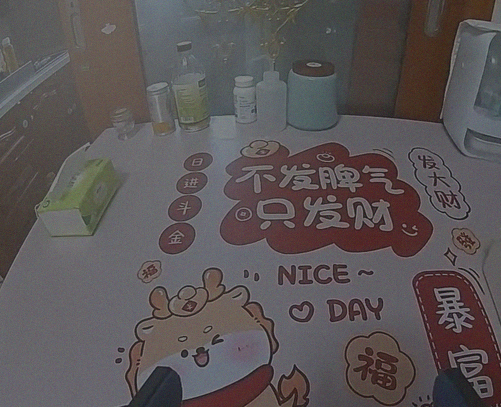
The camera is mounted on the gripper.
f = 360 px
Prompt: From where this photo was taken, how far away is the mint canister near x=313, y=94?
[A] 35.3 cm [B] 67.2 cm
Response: [B]

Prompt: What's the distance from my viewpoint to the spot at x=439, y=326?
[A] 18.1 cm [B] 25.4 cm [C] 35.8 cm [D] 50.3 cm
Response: [C]

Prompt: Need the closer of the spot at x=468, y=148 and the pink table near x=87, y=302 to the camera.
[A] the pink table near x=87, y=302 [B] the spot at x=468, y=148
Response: [A]

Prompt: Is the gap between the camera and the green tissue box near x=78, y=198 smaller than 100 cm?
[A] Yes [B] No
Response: [A]

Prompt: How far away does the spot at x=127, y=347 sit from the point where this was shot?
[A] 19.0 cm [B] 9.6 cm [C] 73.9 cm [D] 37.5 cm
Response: [D]

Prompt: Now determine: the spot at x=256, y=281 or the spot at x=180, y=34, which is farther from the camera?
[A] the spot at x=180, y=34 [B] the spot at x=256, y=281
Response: [A]

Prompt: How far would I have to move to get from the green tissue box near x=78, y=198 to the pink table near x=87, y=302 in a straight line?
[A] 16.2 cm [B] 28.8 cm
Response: [A]

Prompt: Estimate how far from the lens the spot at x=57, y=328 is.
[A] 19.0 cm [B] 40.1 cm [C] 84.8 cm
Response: [B]

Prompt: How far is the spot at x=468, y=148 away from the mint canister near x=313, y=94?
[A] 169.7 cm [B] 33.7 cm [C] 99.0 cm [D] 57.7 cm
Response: [B]

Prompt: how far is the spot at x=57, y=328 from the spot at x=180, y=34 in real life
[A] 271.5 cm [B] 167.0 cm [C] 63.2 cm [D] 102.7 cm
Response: [C]

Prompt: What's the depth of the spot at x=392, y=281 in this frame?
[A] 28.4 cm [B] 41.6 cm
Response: [B]

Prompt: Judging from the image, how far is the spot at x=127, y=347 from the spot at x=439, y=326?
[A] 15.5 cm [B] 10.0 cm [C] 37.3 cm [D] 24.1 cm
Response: [C]

